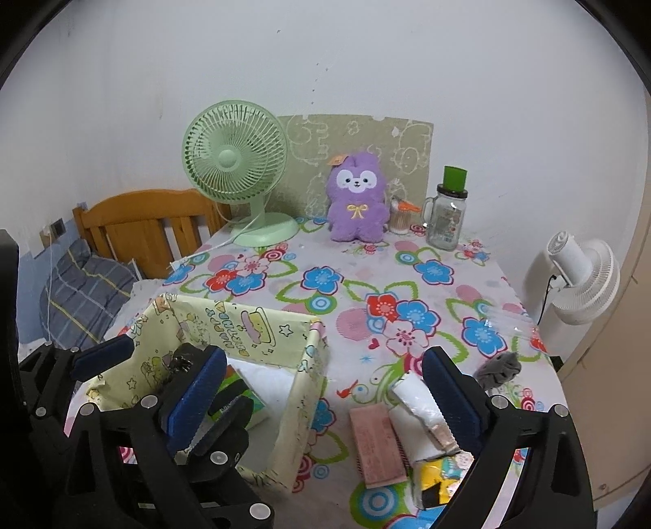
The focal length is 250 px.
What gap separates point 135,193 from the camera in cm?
66.0

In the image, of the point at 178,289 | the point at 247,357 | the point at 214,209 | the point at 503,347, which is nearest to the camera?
the point at 247,357

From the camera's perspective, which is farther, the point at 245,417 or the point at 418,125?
the point at 418,125

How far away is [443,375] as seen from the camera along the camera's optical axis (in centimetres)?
8.8

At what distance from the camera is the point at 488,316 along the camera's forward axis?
0.337 meters

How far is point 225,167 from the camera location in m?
0.401

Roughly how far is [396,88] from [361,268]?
17.70 inches

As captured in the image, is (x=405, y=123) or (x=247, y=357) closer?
(x=247, y=357)

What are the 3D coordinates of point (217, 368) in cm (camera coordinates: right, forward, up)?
(-4.8, 10.1, -4.0)

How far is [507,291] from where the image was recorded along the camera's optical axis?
1.300 feet

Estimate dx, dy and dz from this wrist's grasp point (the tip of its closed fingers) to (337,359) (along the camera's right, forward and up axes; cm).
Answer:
(1.6, 17.0, -6.4)

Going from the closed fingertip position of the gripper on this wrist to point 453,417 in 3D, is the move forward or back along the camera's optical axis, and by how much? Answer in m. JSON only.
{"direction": "back", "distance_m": 0.054}

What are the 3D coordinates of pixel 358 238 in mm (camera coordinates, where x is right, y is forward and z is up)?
(78, 554, 91)

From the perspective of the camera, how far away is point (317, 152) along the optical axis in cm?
58.3

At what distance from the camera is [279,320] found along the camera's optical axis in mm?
231

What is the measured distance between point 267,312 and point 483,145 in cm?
65.2

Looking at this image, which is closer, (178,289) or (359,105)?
(178,289)

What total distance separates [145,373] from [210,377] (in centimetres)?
19.9

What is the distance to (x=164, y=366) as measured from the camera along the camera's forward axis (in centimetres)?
24.2

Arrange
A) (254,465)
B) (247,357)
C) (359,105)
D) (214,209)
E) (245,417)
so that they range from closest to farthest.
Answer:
1. (245,417)
2. (254,465)
3. (247,357)
4. (359,105)
5. (214,209)

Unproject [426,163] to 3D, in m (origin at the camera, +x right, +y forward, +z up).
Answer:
(0.262, 0.551, 0.293)

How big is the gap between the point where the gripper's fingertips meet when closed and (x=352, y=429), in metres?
0.151

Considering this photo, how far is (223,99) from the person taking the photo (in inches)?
20.05

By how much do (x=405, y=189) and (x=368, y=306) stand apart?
0.383 meters

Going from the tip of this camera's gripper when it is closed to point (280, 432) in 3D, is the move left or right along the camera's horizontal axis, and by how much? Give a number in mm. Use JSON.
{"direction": "left", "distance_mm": 29}

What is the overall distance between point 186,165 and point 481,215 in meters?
0.750

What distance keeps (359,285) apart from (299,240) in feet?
0.682
